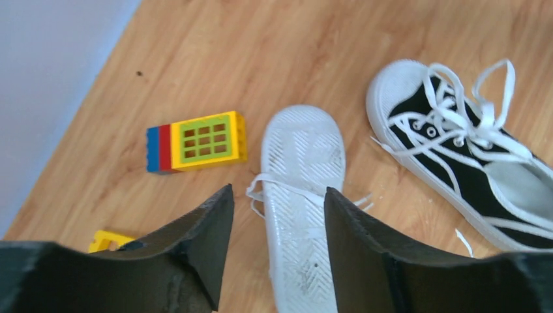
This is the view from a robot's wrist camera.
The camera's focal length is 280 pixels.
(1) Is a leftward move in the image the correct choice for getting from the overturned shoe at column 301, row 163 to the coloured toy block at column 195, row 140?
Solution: yes
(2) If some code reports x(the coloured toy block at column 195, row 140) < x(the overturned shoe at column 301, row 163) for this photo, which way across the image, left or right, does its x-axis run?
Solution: right
